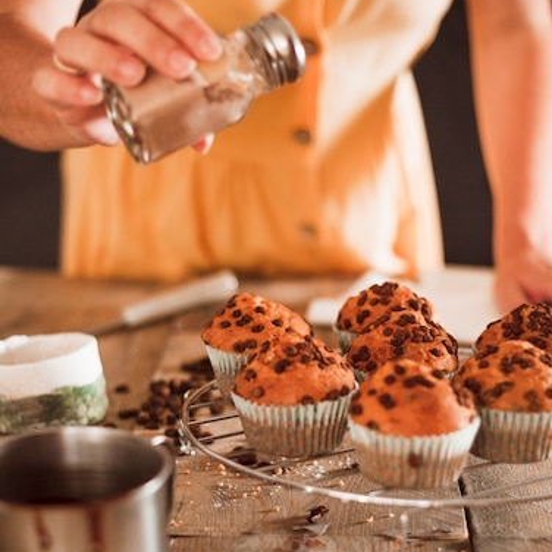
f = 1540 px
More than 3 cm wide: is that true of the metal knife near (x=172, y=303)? no
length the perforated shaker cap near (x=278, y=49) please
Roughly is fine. 4 cm
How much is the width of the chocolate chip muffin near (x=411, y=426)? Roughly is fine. 7 cm
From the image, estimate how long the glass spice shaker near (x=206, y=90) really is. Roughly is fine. 11 cm
